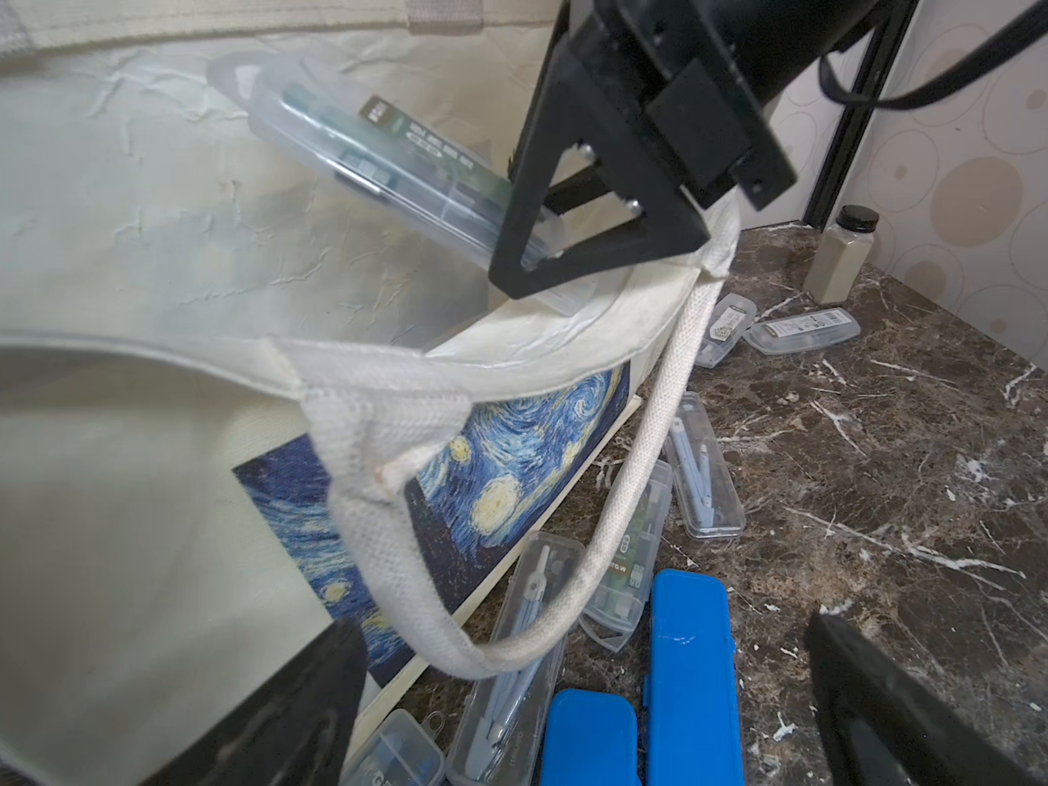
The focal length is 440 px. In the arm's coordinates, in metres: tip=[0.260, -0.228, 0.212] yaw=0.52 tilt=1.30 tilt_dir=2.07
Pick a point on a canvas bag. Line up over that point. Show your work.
Canvas bag: at (72, 296)
Where the gripper would land: below the picture
Gap right in the picture ≈ -0.198 m
Gap up in the picture ≈ 0.112 m
Picture right, in the arm's axes = (cos(yaw), sin(yaw)) = (cos(0.52), sin(0.52)) = (0.868, 0.497)
Picture up, in the arm's axes = (-sin(yaw), cos(yaw)) = (-0.497, 0.868)
Move = gap right · picture right + gap up · picture up = -0.198 · (0.868, 0.497) + 0.112 · (-0.497, 0.868) = (-0.228, -0.001) m
Target = tip + move = (0.260, -0.228) + (-0.228, -0.001) = (0.032, -0.229) m
Length of the move = √((-0.228)² + (-0.001)²) = 0.228 m
Lined up to begin with (within 0.02 m)? 0.228 ≥ 0.02, so no
